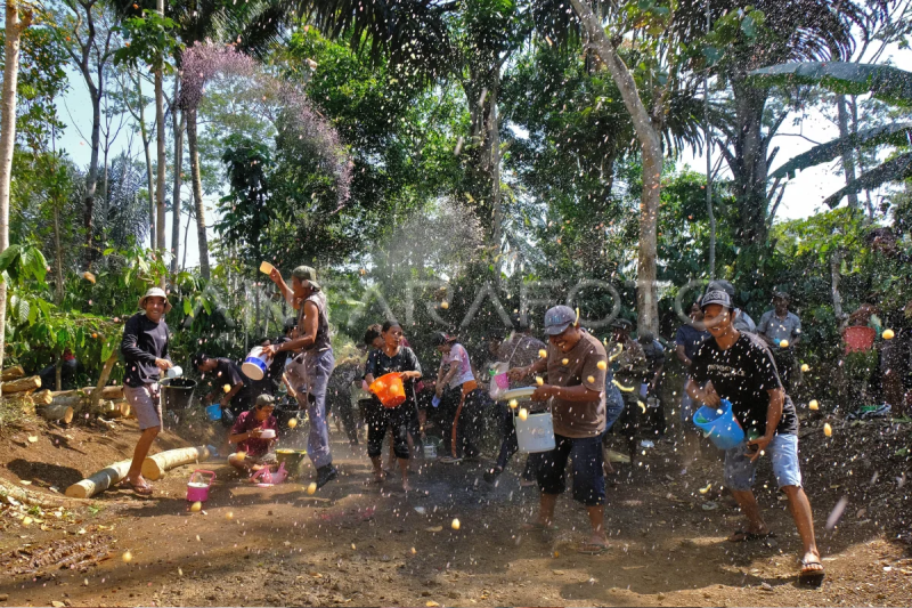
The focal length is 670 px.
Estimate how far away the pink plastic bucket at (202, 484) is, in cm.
560.2
